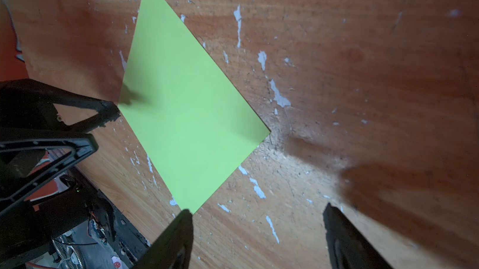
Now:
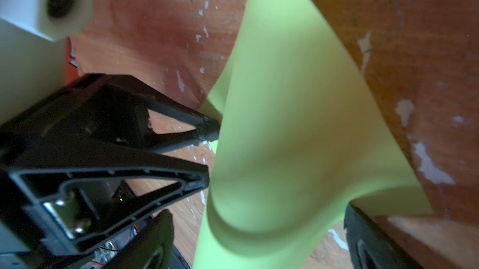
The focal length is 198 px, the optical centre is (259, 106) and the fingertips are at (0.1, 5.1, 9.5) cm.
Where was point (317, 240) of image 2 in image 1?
[226, 172]
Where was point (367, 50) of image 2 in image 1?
[239, 19]
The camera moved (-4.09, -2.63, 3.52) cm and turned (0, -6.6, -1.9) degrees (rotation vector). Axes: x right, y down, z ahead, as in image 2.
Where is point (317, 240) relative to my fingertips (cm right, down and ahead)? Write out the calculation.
In image 1: (226, 172)
Lens distortion: small
Corrected for the turn = (226, 172) rotated by (0, 6.6, 1.9) degrees = (247, 170)
Shift in x = 247 - 317 = -70 px
Pixels from centre = 247 - 259 = -12 px
Depth = (focal length * move right - pixels from centre * move ahead) / shift = (198 * (-4.09) - (-12) * 3.52) / (-70) = (-809.82 - (-42.24)) / (-70) = -767.58 / (-70) = 11.0 cm
Right of the camera ~ 3.2 cm
Down from the camera ~ 7.0 cm
From the fingertips = (right, down, depth) - fingertips = (3.2, 7.0, 11.0) - (0.1, 5.1, 9.5) = (3.1, 1.9, 1.5) cm
Between the fingers? no
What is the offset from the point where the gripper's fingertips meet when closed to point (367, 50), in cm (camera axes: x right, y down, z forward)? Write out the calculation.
In image 1: (239, 19)
Lens distortion: small
Corrected for the turn = (239, 19) rotated by (0, 6.6, 1.9) degrees = (265, 19)
Shift in x = 265 - 367 = -102 px
Pixels from centre = 265 - 259 = 6 px
Depth = (focal length * move right - pixels from centre * move ahead) / shift = (198 * (-4.09) - 6 * 3.52) / (-102) = (-809.82 - 21.12) / (-102) = -830.94 / (-102) = 8.1 cm
Right of the camera ~ 4.5 cm
Down from the camera ~ -2.1 cm
From the fingertips = (right, down, depth) - fingertips = (4.5, -2.1, 8.1) - (0.1, 5.1, 9.5) = (4.4, -7.2, -1.4) cm
Between the fingers? no
